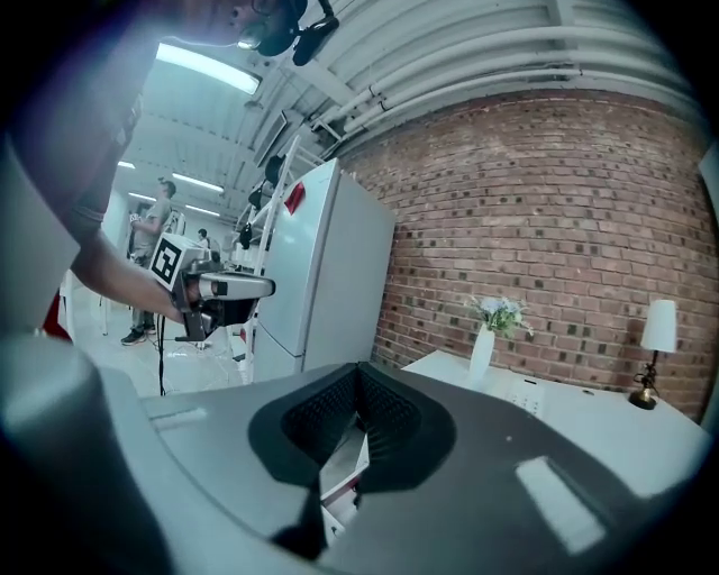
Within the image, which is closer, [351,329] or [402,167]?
[351,329]

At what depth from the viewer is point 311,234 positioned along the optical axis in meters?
0.645

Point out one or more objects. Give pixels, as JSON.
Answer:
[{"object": "small lamp", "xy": [655, 350]}]

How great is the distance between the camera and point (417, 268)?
974 millimetres

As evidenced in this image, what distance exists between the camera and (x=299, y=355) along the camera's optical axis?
0.631m

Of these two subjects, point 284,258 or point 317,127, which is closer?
point 284,258

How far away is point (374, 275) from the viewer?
3.093 ft

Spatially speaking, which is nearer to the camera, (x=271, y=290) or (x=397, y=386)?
(x=397, y=386)

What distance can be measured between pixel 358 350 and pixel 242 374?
3.012ft

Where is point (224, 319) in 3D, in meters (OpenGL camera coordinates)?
(-0.209, -0.056, -0.222)

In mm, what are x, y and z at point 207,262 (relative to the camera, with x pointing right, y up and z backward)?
(-223, 32, -201)

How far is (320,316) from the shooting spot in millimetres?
695

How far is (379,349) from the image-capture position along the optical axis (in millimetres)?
1075

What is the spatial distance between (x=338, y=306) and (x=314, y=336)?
0.174m

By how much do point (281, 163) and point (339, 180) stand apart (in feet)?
2.122

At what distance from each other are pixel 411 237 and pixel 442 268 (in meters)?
0.287

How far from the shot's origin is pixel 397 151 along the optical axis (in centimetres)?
119.1

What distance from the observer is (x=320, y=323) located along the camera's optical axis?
0.698 metres
